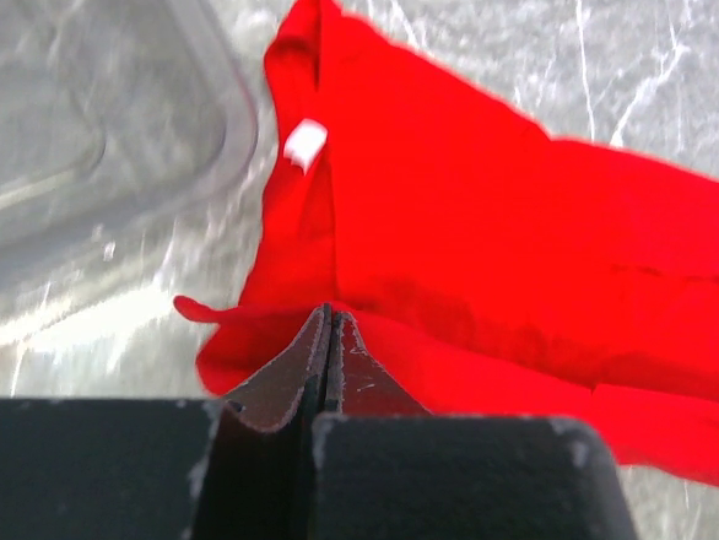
The range from the camera to the surface at (136, 37) is 28.8 centimetres.
Looking through the camera, the surface at (176, 390) is about 27.4 centimetres away.
Relative to the camera, the surface at (128, 157) sits at a depth of 27.9 centimetres.
Looking through the camera, the surface at (672, 262) is about 39.7 centimetres away.
In the depth comparison of the surface at (250, 276) and the surface at (385, 387), the closer one is the surface at (385, 387).
The depth of the surface at (48, 239) is 26.0 centimetres.
The surface at (48, 239) and the surface at (128, 157) are 6.4 centimetres apart.
